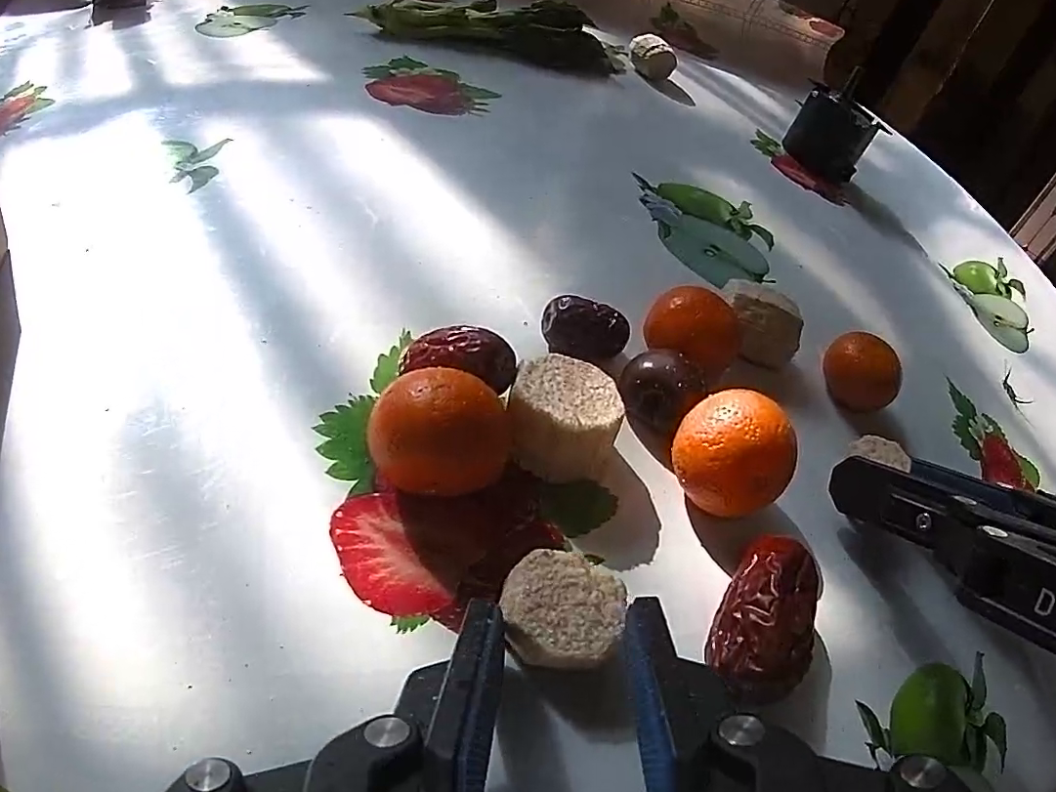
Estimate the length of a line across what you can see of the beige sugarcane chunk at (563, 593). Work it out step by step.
Actual size ≈ 2.6 cm
Endpoints: (557, 669), (567, 551)
Size in the image = √((567 − 557)² + (669 − 551)²) = 118 px
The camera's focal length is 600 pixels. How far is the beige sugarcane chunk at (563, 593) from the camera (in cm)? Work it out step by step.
Distance from the camera = focal length × actual size / size in the image = 600 × 2.6 / 118 = 13.2 cm
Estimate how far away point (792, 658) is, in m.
0.127
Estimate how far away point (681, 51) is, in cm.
47.6
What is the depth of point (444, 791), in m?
0.072
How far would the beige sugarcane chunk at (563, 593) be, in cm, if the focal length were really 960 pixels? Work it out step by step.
Distance from the camera = focal length × actual size / size in the image = 960 × 2.6 / 118 = 21.2 cm
